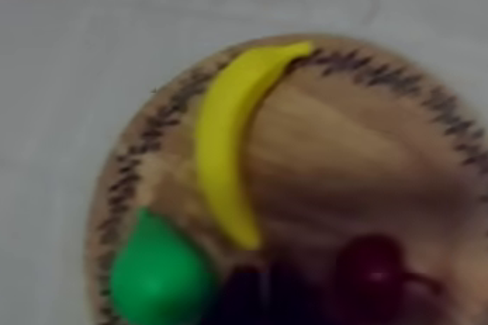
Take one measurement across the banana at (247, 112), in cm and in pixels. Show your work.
Actual size: about 12.6 cm
Opposite edges: (218, 223), (265, 46)
Size in pixels = sqrt((265 - 218)^2 + (223 - 46)^2) = 183 px
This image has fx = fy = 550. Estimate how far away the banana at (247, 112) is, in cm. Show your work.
Depth = focal length * actual size / size in pixels = 550 * 12.6 / 183 = 37.9 cm
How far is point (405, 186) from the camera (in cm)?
36.0
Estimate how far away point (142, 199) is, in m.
0.392
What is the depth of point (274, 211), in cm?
37.8
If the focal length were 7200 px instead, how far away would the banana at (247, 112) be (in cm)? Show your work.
Depth = focal length * actual size / size in pixels = 7200 * 12.6 / 183 = 495.7 cm
